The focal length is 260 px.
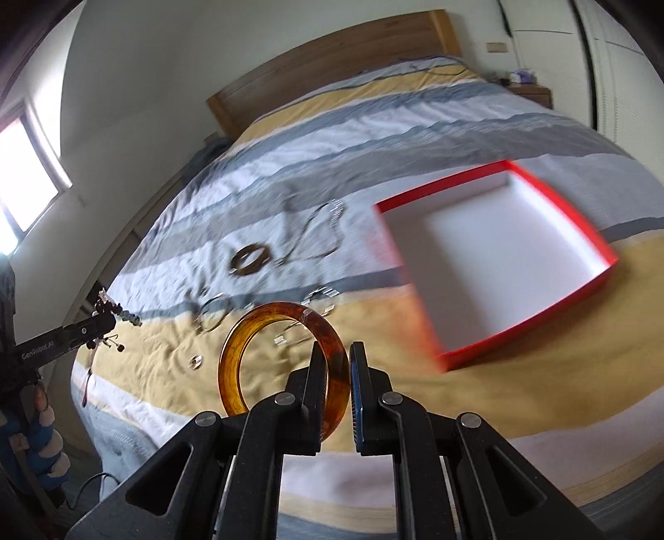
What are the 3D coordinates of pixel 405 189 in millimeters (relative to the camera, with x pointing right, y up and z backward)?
(100, 139, -353)

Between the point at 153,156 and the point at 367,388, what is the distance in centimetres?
221.1

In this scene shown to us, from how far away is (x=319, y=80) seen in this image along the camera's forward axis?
1319 millimetres

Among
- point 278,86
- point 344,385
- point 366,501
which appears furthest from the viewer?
point 278,86

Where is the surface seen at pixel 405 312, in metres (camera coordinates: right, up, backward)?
(0.064, -0.027, -0.236)

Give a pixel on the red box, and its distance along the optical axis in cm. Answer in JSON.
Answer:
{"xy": [499, 256], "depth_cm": 22.7}

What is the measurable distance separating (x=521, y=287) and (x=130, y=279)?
98.2cm

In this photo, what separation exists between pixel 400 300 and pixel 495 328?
0.097 metres

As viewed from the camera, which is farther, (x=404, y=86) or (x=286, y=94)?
(x=286, y=94)

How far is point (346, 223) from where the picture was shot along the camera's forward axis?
362mm

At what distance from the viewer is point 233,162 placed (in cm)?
114.7

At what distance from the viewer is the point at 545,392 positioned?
5.21 inches

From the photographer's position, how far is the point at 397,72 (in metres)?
1.026

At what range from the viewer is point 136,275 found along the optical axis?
25.32 inches

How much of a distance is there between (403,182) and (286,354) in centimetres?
30.1

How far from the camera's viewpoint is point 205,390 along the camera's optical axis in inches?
10.18

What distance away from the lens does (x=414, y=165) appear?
39.3cm

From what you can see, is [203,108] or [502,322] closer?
[502,322]

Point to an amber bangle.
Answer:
[249, 332]
